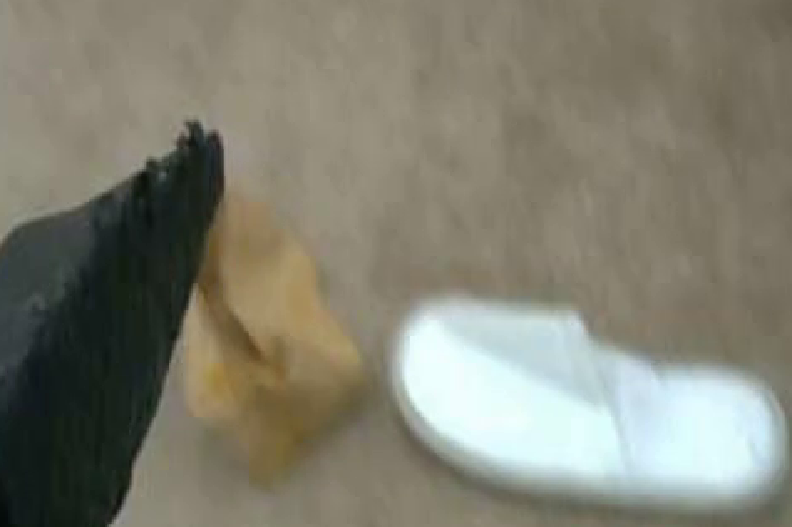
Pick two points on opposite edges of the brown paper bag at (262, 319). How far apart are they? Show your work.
Actual span ≈ 13.5 cm
Endpoints: (185, 395), (317, 267)
Span in the image = √((317 - 185)² + (395 - 267)²) = 184 px
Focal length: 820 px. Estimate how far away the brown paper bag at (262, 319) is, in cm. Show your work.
Depth = focal length · actual span / span in the image = 820 · 13.5 / 184 = 60.2 cm
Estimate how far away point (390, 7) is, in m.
0.874
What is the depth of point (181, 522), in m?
0.523
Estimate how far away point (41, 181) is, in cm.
71.2
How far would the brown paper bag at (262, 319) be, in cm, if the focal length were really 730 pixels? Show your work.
Depth = focal length · actual span / span in the image = 730 · 13.5 / 184 = 53.6 cm
